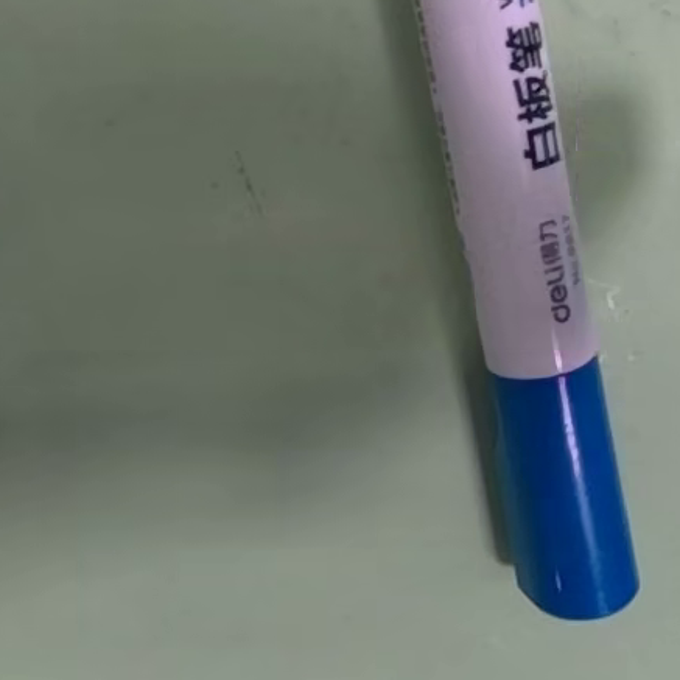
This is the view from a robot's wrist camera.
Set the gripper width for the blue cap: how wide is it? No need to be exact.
About 16 mm
